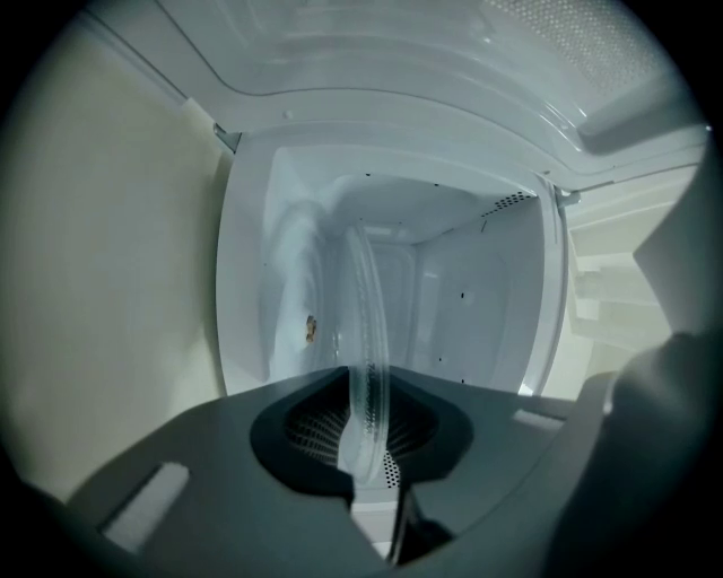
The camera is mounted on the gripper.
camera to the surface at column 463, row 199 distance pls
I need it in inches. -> 5.0 in, roughly.
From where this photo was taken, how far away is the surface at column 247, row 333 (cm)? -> About 7.8 cm from the camera.
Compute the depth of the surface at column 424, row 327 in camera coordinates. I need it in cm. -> Depth: 30.2 cm.
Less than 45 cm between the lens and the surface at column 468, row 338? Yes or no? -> Yes.
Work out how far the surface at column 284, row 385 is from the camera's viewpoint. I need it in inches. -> Roughly 2.8 in from the viewpoint.
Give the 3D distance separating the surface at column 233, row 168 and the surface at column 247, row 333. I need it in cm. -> They're about 9.1 cm apart.
